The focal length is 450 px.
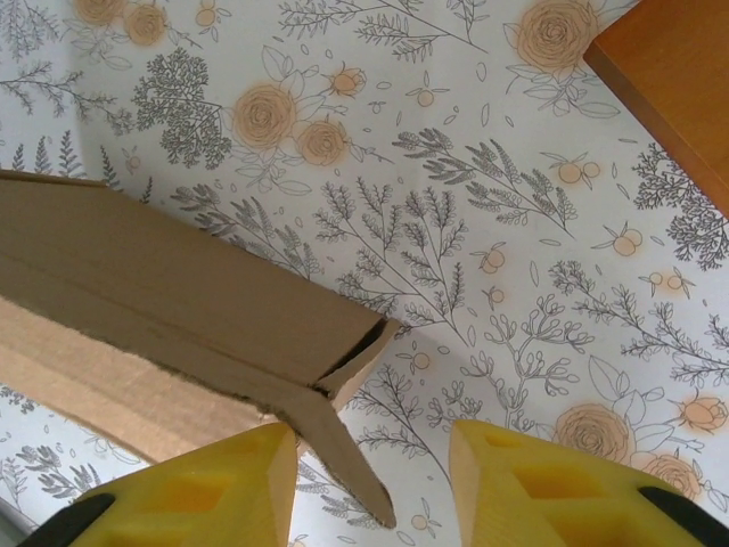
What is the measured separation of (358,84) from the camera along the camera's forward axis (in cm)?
26.1

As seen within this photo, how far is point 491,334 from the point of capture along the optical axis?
24.3 cm

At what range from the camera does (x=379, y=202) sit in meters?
0.26

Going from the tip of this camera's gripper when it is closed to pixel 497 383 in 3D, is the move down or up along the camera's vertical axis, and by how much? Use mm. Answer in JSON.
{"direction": "down", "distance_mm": 24}

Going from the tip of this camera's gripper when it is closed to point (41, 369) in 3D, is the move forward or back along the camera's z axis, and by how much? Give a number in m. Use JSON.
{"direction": "forward", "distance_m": 0.028}

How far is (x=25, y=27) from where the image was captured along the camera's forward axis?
0.30m

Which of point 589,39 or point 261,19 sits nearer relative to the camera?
point 589,39

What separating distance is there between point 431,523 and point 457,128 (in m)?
0.22

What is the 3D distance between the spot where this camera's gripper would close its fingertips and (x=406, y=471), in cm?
17.4

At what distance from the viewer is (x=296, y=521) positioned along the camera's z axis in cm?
25.9

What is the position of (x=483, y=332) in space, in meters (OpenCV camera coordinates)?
(0.063, 0.032, 0.243)

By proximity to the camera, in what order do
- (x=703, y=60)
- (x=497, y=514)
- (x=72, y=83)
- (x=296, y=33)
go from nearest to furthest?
(x=497, y=514)
(x=703, y=60)
(x=296, y=33)
(x=72, y=83)

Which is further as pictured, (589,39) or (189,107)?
(189,107)

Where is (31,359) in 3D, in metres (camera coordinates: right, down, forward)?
(-0.093, 0.024, 0.121)

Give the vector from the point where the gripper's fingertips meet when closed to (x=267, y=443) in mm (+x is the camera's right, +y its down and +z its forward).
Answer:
(-19, -5, -13)

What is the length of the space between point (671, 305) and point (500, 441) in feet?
0.65

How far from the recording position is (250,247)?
270mm

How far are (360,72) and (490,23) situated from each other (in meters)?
0.08

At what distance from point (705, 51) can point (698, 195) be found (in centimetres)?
6.9

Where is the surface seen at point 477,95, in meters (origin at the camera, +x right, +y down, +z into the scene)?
(0.062, -0.100, 0.248)

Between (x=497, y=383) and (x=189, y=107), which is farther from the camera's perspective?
(x=189, y=107)

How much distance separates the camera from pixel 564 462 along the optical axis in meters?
0.07

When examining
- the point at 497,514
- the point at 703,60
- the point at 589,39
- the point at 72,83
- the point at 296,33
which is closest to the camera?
the point at 497,514

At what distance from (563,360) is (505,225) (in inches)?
3.10

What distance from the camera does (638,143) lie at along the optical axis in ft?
0.76

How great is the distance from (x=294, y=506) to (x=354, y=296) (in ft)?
0.42

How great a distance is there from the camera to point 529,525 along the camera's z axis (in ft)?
0.18
